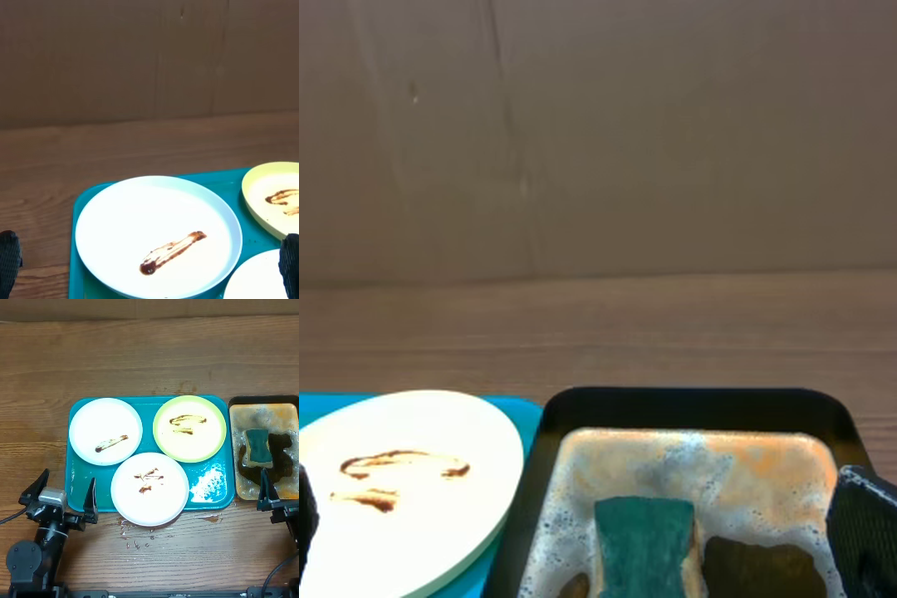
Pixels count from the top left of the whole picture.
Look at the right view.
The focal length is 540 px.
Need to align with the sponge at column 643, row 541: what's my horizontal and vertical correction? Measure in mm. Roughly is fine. 37 to the right, 149 down
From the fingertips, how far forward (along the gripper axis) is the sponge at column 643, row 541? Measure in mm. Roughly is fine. 120
